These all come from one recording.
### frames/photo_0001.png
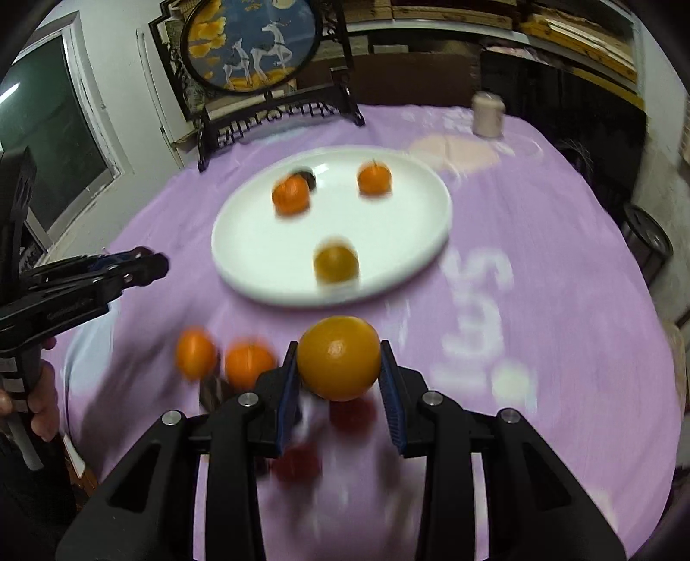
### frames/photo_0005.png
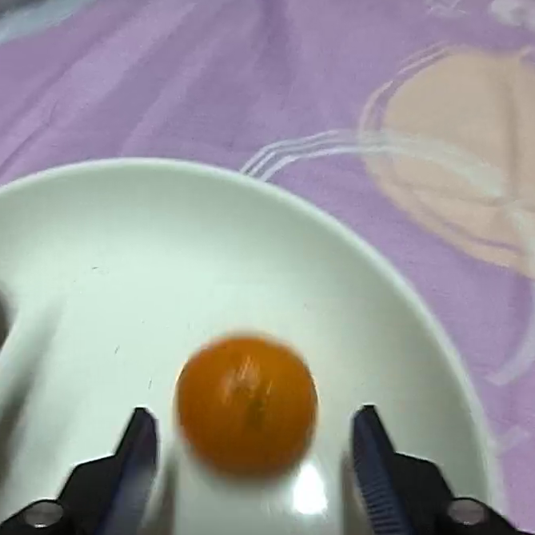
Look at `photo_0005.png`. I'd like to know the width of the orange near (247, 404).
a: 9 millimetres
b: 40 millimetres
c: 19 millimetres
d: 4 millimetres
b

